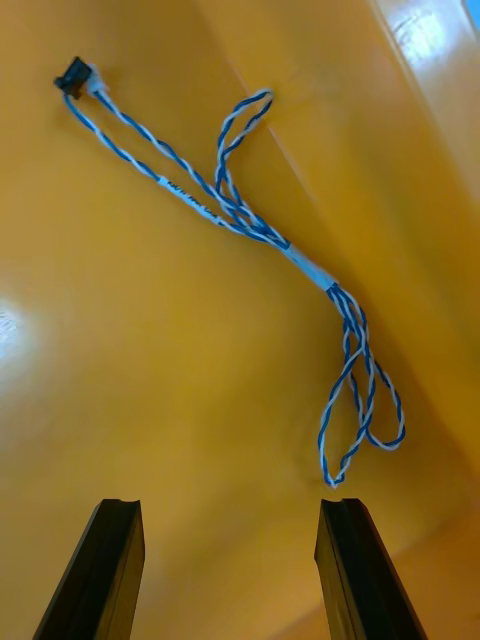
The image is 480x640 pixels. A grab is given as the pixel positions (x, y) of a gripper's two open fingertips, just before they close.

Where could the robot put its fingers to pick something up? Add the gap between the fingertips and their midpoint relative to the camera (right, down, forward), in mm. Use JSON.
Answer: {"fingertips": [[106, 196], [151, 126]], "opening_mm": 26, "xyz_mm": [-33, -50, 125]}

